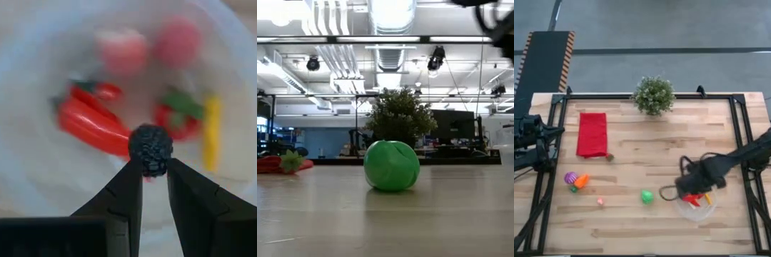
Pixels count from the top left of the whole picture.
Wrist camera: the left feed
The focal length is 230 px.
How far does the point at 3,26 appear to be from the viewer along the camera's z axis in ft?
0.52

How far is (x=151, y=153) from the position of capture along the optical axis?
0.11 metres

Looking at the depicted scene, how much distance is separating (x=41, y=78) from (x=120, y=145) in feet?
0.25

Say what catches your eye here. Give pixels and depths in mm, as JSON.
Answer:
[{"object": "small dark bumpy berry", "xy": [151, 148], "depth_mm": 112}, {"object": "red pepper", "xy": [90, 125], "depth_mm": 155}]

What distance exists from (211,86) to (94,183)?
0.13 metres

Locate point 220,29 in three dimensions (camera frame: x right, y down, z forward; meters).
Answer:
(0.062, -0.067, 0.154)

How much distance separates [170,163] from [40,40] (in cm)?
12.6

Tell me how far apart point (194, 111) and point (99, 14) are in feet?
0.30

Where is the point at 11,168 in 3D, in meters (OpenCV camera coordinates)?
(-0.103, 0.036, 0.208)

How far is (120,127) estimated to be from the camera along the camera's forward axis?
0.16 metres

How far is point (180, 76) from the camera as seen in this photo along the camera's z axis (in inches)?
6.57

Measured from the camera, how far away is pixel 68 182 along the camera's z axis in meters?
0.21

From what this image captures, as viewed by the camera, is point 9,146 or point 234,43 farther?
point 9,146

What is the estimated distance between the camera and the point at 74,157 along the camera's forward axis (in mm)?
198

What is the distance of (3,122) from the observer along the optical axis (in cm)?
18.9

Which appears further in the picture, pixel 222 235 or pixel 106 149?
pixel 106 149

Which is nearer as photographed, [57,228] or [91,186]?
[57,228]

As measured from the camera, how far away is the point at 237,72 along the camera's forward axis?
0.17 metres
